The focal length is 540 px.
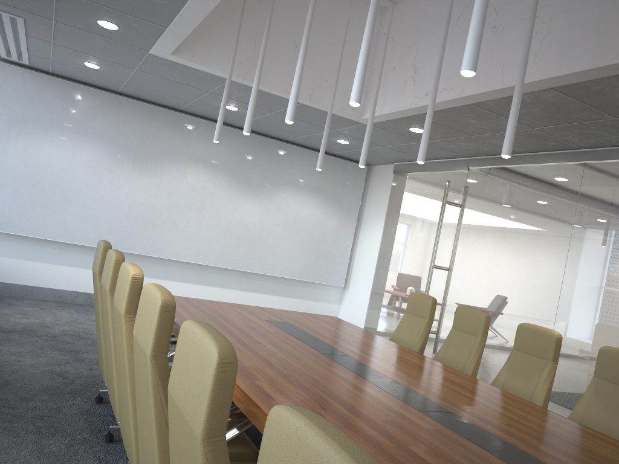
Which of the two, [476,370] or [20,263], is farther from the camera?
[20,263]

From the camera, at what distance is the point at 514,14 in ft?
16.5

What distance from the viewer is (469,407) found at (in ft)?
11.2

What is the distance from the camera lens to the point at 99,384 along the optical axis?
514 centimetres

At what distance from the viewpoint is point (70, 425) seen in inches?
161

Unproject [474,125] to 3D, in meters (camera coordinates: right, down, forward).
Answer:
(1.99, -1.29, 6.48)

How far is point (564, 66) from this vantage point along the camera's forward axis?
14.5 feet

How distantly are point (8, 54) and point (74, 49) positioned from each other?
1.83m

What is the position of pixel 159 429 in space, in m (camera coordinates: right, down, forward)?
(-0.61, 0.81, 2.19)

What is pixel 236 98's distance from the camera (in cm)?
752

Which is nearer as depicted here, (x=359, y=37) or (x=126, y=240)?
(x=359, y=37)

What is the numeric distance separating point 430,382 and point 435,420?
3.22 ft

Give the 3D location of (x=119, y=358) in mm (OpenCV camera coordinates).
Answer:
(-1117, 746, 3158)

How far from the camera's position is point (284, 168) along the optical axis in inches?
393

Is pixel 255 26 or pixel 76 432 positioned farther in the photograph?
pixel 255 26

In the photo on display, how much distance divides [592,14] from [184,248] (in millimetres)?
6968

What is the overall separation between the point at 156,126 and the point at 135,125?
0.34 meters

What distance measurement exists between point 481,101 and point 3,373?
5.34 m

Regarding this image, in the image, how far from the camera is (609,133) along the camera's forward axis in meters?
5.75

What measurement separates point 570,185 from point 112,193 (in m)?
6.75

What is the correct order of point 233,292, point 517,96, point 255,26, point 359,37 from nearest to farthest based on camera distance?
point 517,96 < point 255,26 < point 359,37 < point 233,292

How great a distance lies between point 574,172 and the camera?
21.9ft

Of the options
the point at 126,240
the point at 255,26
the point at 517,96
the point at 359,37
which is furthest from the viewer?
the point at 126,240
